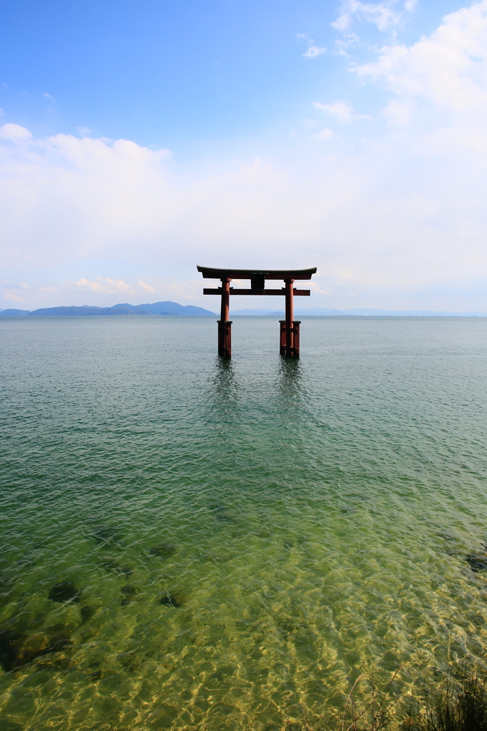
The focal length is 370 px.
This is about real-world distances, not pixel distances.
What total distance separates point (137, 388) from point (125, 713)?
17869mm

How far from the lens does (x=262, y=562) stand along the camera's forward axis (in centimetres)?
638

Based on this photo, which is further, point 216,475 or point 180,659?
point 216,475

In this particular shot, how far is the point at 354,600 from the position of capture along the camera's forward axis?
5.48m

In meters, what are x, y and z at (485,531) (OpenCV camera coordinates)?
(4.67, 3.20, 7.12)

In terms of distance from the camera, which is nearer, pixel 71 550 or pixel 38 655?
pixel 38 655

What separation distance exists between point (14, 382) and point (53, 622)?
21.3 metres

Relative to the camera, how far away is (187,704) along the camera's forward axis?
4.04 m

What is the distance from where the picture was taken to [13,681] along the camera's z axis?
4281mm

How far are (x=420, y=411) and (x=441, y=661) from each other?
12.8 metres

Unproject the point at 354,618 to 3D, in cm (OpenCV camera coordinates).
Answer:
(153, 351, 513)

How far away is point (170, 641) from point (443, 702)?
319 centimetres

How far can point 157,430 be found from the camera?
527 inches

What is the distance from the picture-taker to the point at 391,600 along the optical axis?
544 cm

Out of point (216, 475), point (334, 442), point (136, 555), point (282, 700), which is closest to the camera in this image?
point (282, 700)

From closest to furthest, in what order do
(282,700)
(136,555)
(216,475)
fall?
1. (282,700)
2. (136,555)
3. (216,475)

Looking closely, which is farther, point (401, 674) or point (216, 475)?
point (216, 475)

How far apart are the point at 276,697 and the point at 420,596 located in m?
2.66

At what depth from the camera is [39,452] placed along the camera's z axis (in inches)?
444

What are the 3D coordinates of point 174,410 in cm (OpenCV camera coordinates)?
(-301, 197, 1606)

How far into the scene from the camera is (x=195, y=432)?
42.8ft

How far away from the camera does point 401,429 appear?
13.4 m

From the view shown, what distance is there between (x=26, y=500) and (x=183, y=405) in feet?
29.0
